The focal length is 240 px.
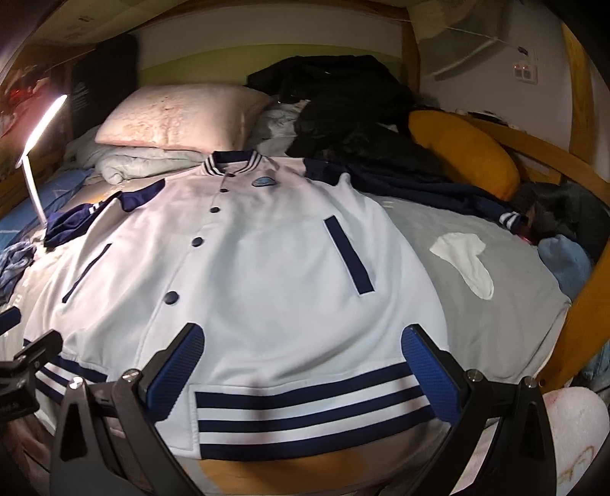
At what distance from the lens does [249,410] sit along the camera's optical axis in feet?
0.480

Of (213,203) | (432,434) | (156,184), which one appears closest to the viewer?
(432,434)

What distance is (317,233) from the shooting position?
322mm

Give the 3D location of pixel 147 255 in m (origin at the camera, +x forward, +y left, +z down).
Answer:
(0.282, 0.222, -0.003)

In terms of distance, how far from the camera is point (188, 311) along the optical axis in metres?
0.204

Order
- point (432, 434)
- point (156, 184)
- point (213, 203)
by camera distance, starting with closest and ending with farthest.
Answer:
point (432, 434) → point (213, 203) → point (156, 184)

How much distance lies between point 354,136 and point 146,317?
611 mm

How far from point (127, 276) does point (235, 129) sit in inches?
24.58

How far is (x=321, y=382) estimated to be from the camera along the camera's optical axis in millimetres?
163

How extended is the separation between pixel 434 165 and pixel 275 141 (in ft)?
1.781

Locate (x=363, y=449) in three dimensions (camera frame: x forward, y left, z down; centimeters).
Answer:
(12.3, -4.4, 13.9)

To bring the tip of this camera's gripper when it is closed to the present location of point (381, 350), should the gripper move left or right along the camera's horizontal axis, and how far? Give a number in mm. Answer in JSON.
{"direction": "right", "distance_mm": 66}

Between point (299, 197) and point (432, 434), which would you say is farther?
point (299, 197)

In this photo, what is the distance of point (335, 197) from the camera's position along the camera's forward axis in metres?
0.408

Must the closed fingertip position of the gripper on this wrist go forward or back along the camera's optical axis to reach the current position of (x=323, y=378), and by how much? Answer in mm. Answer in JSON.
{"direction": "forward", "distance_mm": 36}

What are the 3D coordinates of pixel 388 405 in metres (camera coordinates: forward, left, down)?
(0.144, -0.066, 0.112)

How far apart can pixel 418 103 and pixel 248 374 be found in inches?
56.59

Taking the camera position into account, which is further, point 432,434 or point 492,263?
point 492,263

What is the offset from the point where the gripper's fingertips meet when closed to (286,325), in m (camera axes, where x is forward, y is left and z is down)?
(0.072, 0.015, 0.023)

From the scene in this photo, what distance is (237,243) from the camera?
0.307 meters

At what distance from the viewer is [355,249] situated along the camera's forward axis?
0.284 metres

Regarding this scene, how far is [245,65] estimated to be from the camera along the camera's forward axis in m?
0.784

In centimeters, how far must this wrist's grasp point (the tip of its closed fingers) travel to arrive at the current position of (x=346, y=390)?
7.8

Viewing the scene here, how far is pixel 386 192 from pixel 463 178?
1.110 ft

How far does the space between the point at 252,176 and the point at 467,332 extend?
56.2 cm

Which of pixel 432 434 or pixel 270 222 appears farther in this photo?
pixel 270 222

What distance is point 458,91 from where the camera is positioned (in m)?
0.654
